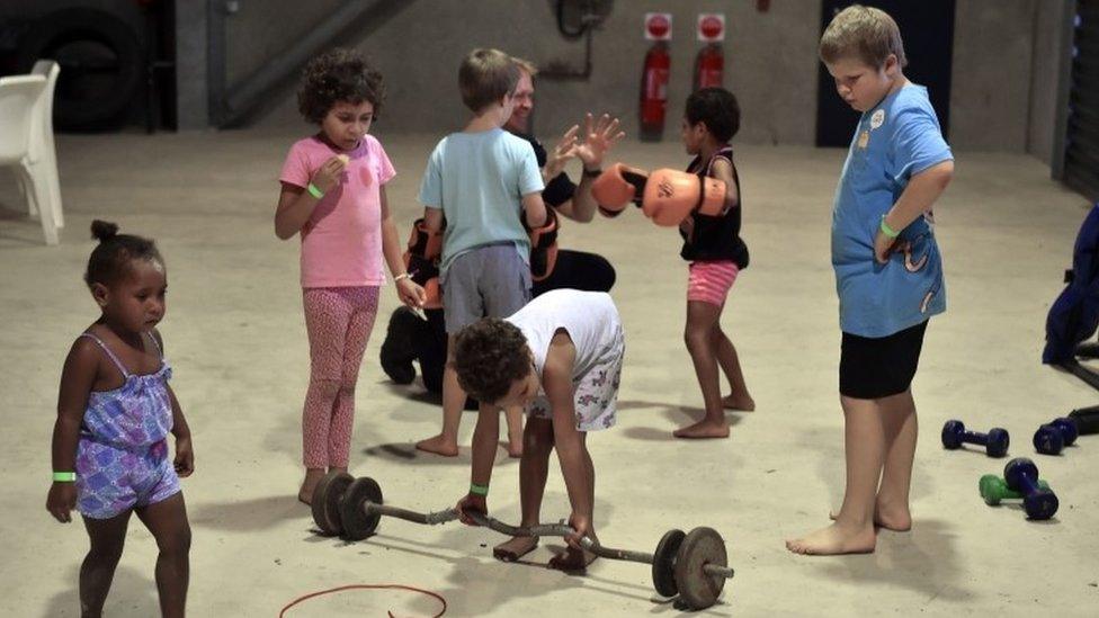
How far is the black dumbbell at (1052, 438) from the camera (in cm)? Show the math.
Edge pixels: (1033, 435), (1078, 435)
Actual size ~ 14.3 cm
Size in pixels = 1078 - 1033 = 45 px
Focal length ~ 3090 px
Depth = focal length * actual size / size in pixels = 3090 * 14.3 / 45 = 981.9 cm
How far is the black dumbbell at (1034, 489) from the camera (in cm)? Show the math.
Edge pixels: (1011, 459), (1050, 519)
Actual size ~ 19.9 cm
Size in pixels = sqrt((1050 - 1011)**2 + (519 - 459)**2) = 72 px
Depth = focal length * actual size / size in pixels = 3090 * 19.9 / 72 = 854.0 cm
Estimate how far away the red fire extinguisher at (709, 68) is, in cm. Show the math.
Edge pixels: (710, 43), (708, 87)
Actual size ~ 34.8 cm
Size in pixels = sqrt((710 - 708)**2 + (87 - 43)**2) = 44 px
Depth = focal length * actual size / size in pixels = 3090 * 34.8 / 44 = 2443.9 cm
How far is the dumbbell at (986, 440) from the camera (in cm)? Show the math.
Edge pixels: (941, 433), (1009, 444)
Actual size ~ 22.0 cm
Size in pixels = sqrt((1009 - 941)**2 + (444 - 433)**2) = 69 px
Depth = focal length * actual size / size in pixels = 3090 * 22.0 / 69 = 985.2 cm
